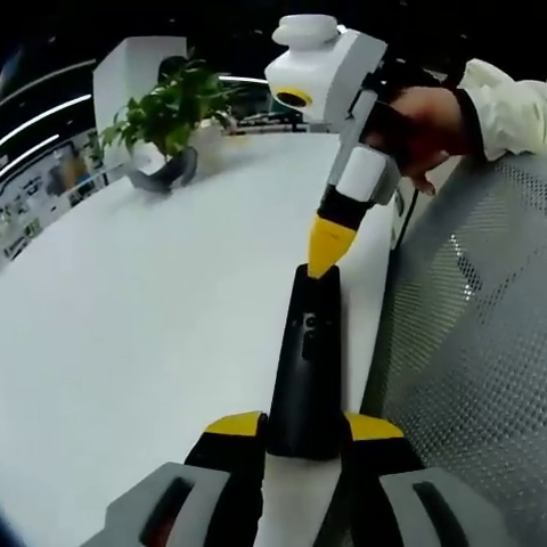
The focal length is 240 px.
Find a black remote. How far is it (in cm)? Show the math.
Position in the image: (310, 365)
Edge pixels: (280, 360), (340, 365)
Apparent span = √((340 − 280)² + (365 − 360)²) = 60 px
Real span ≈ 3.3 cm
Distance = focal length × real span / apparent span = 240 × 3.3 / 60 = 13.2 cm
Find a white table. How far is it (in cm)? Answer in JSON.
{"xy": [123, 332], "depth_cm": 16.8}
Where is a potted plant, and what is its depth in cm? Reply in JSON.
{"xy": [168, 109], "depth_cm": 36.5}
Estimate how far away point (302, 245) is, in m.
0.256
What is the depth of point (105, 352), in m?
0.150
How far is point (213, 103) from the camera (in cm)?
42.1
